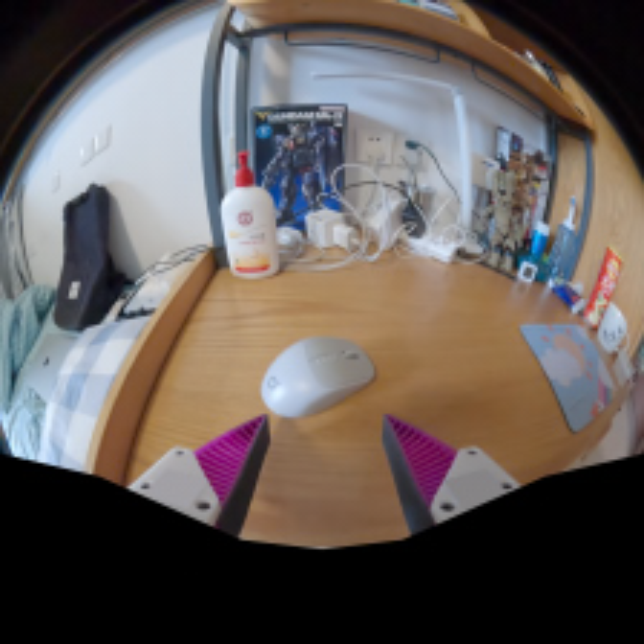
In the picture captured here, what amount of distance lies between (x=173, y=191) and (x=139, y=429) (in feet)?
1.998

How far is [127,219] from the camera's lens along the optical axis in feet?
1.790

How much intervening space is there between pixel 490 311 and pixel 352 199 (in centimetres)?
40.3

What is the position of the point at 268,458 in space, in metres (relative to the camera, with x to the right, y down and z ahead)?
(-0.045, 0.115, 0.186)

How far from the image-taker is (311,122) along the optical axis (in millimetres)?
375

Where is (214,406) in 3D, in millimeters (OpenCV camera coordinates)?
(-108, 85, 224)

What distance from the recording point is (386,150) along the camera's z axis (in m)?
0.470

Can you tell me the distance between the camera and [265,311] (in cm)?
33.6

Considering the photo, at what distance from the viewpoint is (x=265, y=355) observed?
0.912 feet

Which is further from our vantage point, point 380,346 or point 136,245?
point 136,245

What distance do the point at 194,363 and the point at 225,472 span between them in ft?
0.688

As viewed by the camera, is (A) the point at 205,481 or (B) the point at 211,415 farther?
(B) the point at 211,415

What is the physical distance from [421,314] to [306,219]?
0.989ft

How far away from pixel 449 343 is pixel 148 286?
0.605 meters

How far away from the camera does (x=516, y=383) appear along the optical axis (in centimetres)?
23.3

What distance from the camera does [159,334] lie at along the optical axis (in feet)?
0.861

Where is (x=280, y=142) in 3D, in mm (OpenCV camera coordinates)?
(-84, -355, 402)

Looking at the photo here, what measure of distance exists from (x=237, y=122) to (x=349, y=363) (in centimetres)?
52.7

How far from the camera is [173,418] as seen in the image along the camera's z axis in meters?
0.208

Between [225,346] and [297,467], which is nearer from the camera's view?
[297,467]

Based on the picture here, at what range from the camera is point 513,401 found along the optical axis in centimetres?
21.6

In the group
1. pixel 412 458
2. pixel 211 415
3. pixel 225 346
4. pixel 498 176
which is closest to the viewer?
pixel 412 458

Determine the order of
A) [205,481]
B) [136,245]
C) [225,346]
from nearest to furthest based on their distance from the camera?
[205,481] → [225,346] → [136,245]
